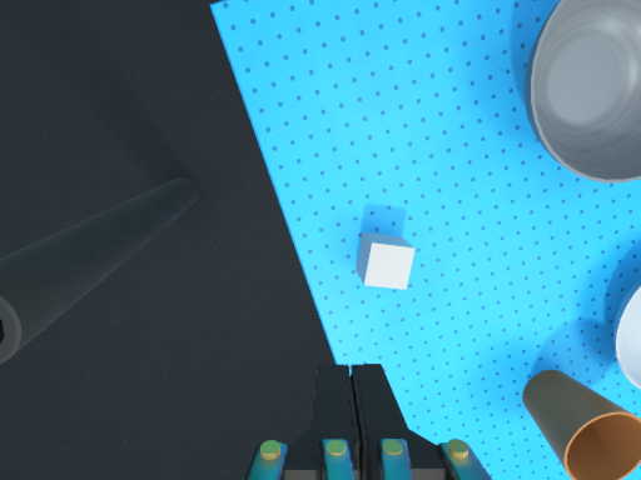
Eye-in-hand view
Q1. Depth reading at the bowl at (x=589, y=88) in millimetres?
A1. about 390mm

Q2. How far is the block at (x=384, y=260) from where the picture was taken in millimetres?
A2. about 374mm

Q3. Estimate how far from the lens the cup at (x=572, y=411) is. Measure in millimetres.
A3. about 404mm

